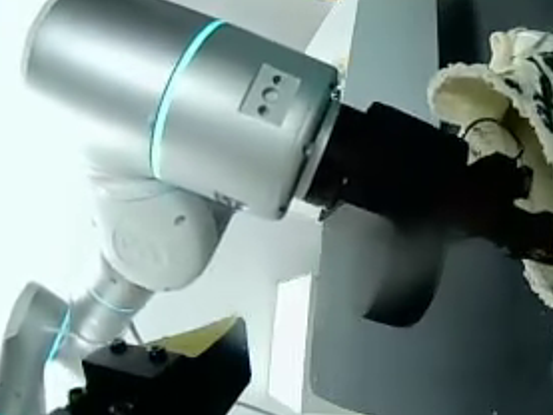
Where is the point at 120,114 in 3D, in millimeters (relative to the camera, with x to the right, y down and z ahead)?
(-85, -46, 208)

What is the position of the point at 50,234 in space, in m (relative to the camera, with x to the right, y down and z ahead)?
(-0.907, 0.116, 1.487)

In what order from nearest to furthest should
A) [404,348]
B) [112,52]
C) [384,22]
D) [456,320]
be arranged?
[112,52]
[456,320]
[404,348]
[384,22]

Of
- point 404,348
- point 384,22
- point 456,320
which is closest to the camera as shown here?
point 456,320

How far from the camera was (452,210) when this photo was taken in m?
0.206

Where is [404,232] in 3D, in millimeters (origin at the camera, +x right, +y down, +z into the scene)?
(64, 13, 206)

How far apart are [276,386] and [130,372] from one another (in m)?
1.508

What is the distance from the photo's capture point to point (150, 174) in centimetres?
23.2

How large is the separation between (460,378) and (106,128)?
37.6 cm

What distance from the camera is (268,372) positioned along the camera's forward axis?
5.206ft

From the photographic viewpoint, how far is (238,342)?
0.392ft

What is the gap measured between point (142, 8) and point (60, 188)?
1.537 metres

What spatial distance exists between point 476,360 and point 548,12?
1.209 feet

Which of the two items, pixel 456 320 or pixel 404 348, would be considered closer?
pixel 456 320

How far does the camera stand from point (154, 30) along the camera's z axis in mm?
203

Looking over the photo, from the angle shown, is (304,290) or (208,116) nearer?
(208,116)

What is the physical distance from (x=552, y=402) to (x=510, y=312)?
0.095 meters

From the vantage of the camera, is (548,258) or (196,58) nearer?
(196,58)

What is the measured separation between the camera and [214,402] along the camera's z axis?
10.4cm

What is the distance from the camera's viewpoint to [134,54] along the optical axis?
0.200 m

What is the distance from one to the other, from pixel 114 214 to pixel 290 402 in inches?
47.13

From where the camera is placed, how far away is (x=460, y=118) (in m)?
0.307

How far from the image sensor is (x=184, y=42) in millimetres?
202
